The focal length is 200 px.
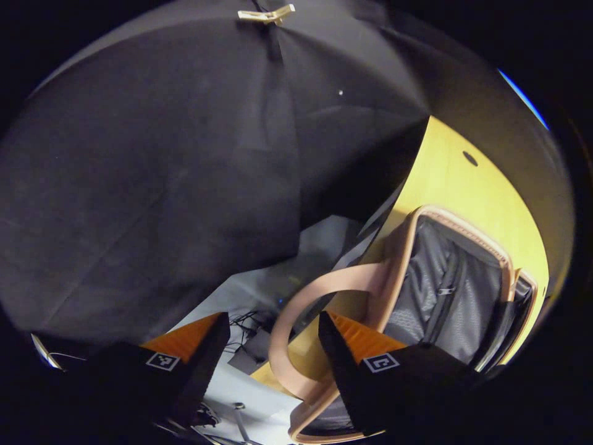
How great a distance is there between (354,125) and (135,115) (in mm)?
435

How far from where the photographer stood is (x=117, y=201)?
185 millimetres

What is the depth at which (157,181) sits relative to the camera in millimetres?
229

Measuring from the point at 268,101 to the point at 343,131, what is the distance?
7.95 inches

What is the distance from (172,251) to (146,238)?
0.061m

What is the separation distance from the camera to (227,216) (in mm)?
347

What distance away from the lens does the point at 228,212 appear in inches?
13.60

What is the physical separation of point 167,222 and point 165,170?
9.8 cm

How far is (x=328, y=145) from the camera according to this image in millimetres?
422

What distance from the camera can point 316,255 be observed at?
857 mm

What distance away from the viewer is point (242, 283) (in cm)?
77.7

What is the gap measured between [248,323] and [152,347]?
0.767 meters

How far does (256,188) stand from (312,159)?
162 mm

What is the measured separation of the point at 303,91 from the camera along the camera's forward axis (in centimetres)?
30.0

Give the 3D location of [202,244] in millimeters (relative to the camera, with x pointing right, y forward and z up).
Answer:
(-177, 340, -47)

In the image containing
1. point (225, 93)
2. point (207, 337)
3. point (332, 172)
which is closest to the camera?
point (207, 337)

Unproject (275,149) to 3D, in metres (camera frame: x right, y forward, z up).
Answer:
(-0.035, 0.335, 0.150)

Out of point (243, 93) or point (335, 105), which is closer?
point (243, 93)

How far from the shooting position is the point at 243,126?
0.276 metres

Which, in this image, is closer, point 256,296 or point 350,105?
point 350,105

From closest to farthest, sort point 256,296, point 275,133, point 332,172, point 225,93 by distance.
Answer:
point 225,93 < point 275,133 < point 332,172 < point 256,296

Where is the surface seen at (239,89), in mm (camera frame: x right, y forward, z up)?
(-80, 233, 236)
